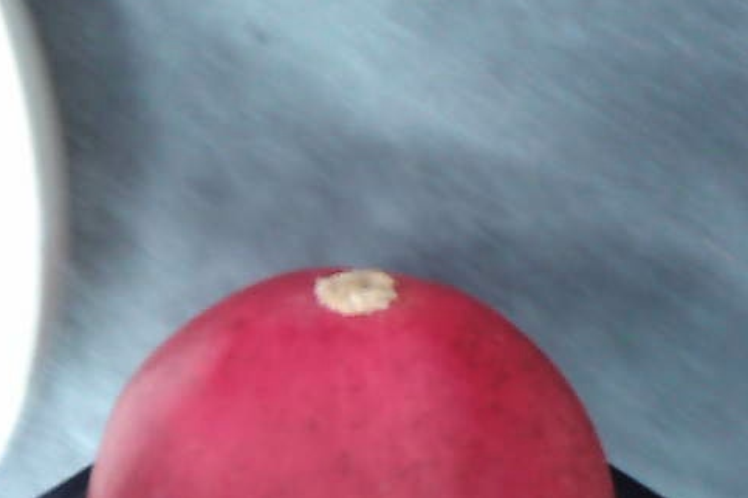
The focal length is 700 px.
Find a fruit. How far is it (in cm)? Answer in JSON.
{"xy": [352, 483], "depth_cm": 7.4}
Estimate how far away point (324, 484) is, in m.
0.074
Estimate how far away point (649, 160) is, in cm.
12.2
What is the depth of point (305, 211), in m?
0.141
